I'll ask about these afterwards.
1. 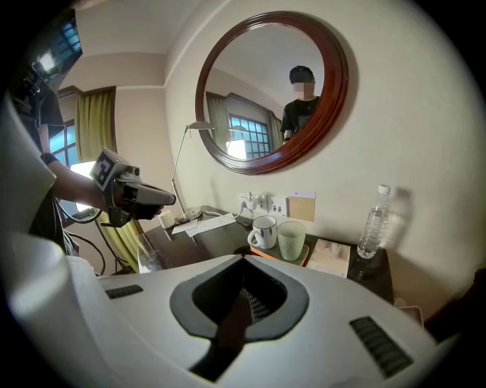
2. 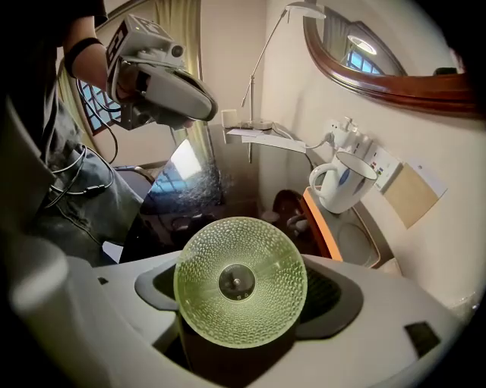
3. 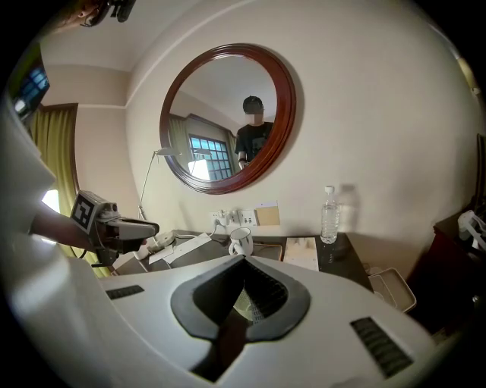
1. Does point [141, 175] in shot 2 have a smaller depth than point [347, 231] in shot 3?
no
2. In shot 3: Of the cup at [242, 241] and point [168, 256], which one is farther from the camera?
point [168, 256]
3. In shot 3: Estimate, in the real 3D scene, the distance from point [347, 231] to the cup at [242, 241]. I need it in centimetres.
45.6 centimeters
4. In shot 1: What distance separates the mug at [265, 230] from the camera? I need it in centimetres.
32.5 centimeters
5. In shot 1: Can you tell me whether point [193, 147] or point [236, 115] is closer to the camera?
point [236, 115]
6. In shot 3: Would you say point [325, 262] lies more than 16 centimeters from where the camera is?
yes
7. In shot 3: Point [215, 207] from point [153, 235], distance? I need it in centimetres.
41.6 centimeters
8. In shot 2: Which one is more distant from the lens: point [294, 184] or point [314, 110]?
point [314, 110]
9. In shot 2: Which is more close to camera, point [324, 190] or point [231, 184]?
point [324, 190]
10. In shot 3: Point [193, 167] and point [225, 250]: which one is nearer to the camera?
point [225, 250]
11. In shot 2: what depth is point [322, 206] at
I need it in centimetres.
19.6 centimeters
